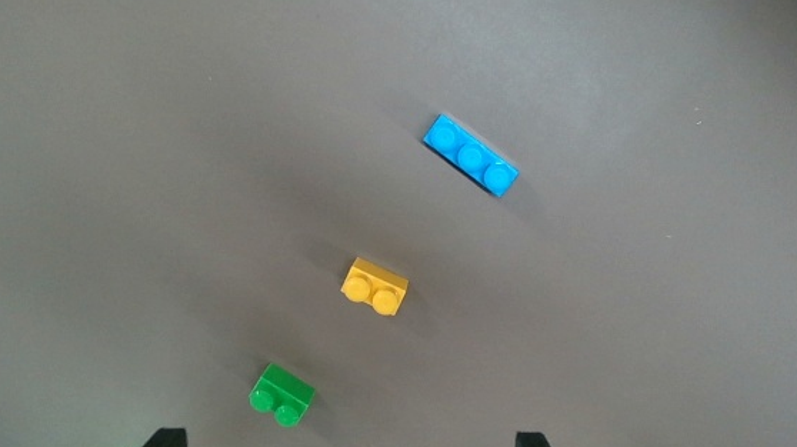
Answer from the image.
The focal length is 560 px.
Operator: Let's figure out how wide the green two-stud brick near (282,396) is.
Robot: 65 millimetres
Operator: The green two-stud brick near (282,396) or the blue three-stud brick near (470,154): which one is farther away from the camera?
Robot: The green two-stud brick
